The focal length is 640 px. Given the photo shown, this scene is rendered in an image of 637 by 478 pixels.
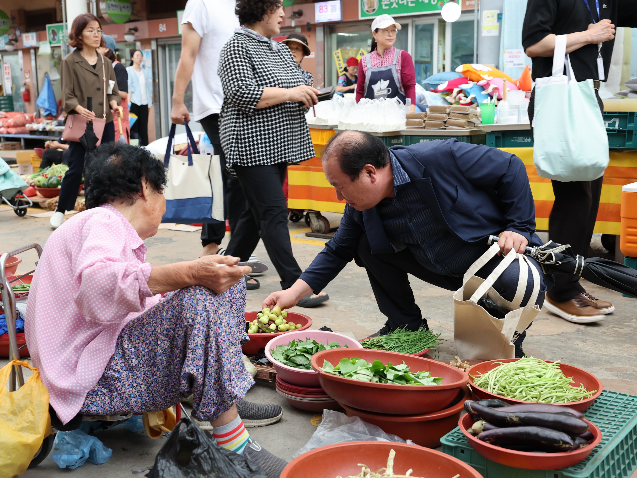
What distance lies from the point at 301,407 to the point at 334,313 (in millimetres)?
1377

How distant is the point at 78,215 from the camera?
1976 millimetres

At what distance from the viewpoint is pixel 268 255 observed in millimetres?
5390

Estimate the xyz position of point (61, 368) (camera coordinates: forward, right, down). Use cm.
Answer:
(198, -80, 40)

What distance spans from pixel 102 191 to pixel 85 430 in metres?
0.85

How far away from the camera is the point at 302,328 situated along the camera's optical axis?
2.98 meters

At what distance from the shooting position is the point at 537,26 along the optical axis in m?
3.61

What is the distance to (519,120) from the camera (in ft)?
17.3

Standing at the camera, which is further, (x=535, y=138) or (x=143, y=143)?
(x=143, y=143)

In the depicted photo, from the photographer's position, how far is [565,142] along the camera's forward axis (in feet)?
11.5

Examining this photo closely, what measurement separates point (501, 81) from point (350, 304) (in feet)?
10.6

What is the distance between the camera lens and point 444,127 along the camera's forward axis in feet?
17.9

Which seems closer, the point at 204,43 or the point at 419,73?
the point at 204,43

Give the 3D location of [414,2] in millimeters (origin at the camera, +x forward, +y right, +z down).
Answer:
(11018, 1670, -4099)

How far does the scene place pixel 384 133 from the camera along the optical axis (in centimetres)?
565

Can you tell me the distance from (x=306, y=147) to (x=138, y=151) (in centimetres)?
204

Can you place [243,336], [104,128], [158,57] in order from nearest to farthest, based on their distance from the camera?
[243,336]
[104,128]
[158,57]

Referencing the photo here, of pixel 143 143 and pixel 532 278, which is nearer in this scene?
pixel 532 278

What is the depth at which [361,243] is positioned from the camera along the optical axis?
121 inches

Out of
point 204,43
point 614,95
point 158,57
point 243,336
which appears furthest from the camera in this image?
point 158,57

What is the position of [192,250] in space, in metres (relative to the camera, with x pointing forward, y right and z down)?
(5.73, -1.13, 0.10)

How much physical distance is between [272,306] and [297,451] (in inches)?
30.0

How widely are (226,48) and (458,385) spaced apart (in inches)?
99.1
